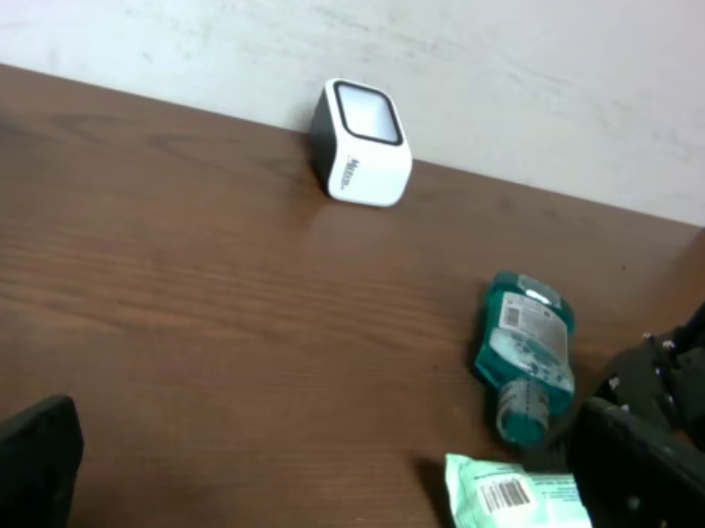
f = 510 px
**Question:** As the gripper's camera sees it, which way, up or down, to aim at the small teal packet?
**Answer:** down

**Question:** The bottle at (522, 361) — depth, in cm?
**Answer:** 35.1 cm

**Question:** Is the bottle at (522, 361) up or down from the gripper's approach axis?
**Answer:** down

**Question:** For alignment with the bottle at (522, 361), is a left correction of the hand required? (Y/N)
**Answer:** N

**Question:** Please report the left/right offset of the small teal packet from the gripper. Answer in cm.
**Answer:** 9.7 cm right

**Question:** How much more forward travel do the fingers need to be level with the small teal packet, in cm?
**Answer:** 11.1 cm

